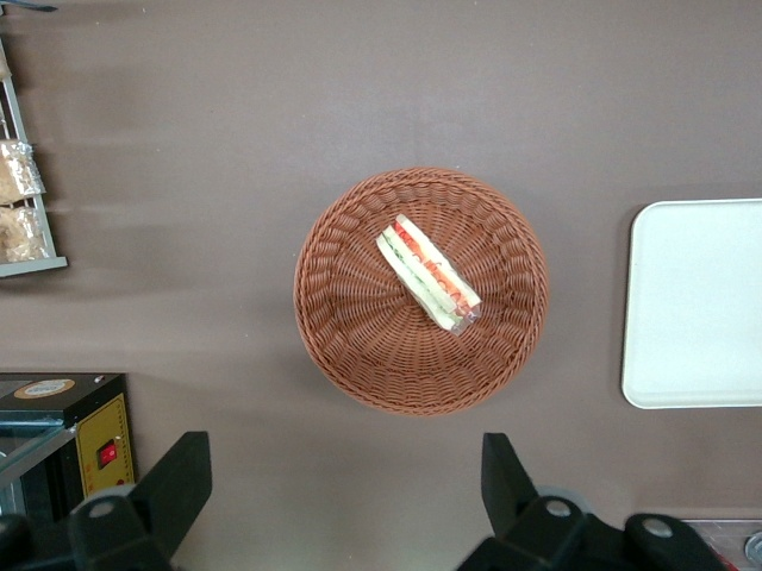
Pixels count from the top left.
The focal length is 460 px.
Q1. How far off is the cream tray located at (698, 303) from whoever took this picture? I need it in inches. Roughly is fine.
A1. 23 in

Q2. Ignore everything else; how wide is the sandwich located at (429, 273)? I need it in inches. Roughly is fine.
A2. 2 in

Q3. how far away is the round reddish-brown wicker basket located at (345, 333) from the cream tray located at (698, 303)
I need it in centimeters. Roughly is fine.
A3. 45 cm

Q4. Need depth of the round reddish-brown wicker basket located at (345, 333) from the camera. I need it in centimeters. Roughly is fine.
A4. 59 cm

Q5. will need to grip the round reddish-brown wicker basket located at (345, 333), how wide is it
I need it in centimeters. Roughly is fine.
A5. 29 cm

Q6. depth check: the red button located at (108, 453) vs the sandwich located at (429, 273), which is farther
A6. the red button

